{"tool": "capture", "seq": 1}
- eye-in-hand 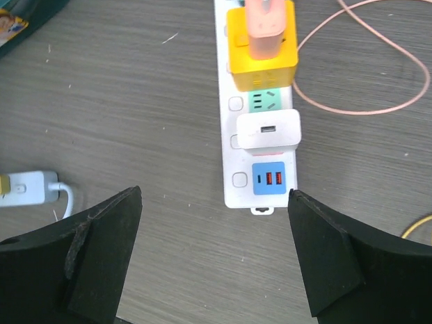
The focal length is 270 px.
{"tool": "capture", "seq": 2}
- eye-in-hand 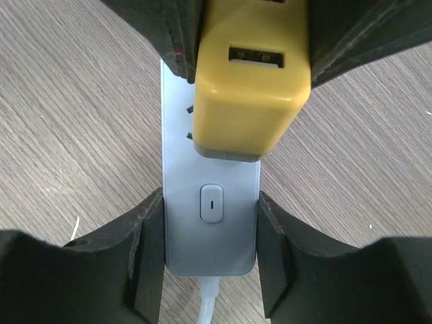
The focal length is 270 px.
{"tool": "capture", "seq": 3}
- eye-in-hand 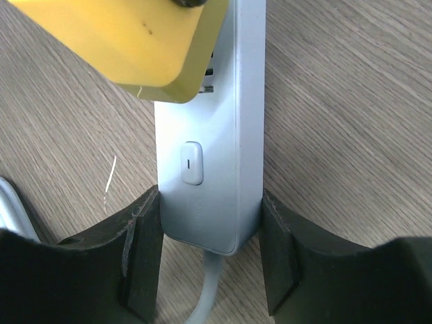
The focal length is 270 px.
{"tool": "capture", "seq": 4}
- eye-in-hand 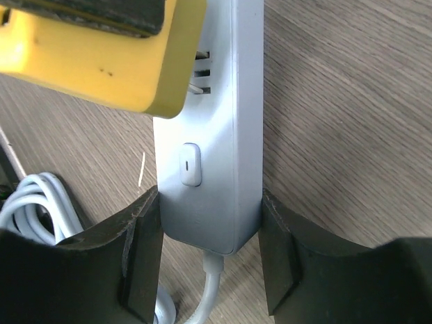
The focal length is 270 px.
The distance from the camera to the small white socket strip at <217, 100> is 11 cm.
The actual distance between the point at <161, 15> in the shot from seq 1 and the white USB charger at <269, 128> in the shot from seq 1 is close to 23 cm.
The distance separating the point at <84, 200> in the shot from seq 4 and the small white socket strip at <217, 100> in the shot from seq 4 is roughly 16 cm.
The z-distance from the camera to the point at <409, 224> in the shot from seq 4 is 12 cm.
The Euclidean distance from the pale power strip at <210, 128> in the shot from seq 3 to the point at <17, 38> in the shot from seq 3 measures 21 cm.
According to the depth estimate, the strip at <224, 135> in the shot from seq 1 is 30 cm from the camera.
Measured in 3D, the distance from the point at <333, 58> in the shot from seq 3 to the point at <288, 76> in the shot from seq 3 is 3 cm.
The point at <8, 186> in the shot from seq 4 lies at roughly 26 cm from the camera.
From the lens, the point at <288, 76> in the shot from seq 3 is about 16 cm away.
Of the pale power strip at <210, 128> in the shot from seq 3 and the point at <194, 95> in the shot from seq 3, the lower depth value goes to the point at <194, 95> in the shot from seq 3.
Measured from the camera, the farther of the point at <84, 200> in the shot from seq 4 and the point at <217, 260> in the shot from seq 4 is the point at <84, 200> in the shot from seq 4.
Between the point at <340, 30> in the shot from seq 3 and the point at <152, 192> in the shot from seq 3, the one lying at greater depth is the point at <340, 30> in the shot from seq 3.
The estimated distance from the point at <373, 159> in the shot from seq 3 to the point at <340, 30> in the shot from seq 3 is 8 cm.
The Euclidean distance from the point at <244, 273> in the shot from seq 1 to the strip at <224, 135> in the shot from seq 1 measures 16 cm.
